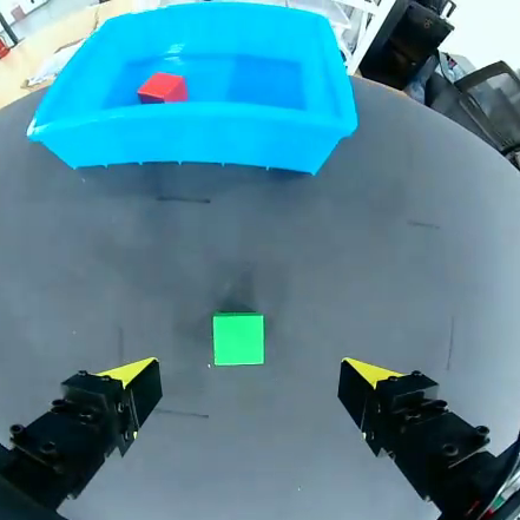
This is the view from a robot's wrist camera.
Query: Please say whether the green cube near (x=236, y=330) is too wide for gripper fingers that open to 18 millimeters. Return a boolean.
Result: True
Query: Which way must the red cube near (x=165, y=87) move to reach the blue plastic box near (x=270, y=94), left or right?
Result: Right.
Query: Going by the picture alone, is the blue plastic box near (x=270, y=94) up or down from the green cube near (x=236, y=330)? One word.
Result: Up.
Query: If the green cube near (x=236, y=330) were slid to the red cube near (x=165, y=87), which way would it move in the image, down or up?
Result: Up.
